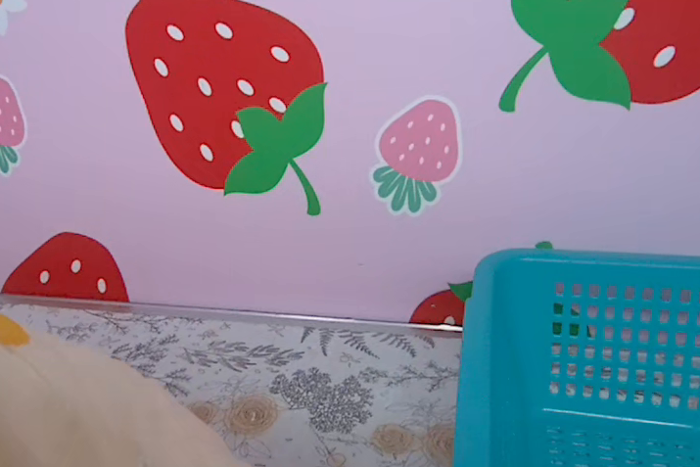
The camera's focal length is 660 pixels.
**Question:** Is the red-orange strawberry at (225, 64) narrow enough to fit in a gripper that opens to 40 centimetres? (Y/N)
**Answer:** Y.

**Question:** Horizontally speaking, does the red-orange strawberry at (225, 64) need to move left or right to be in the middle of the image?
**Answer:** Right.

